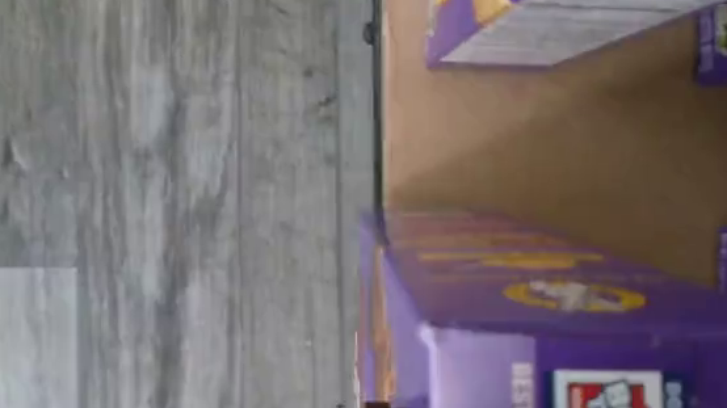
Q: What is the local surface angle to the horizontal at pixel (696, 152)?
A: 3°
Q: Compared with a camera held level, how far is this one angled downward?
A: 84°
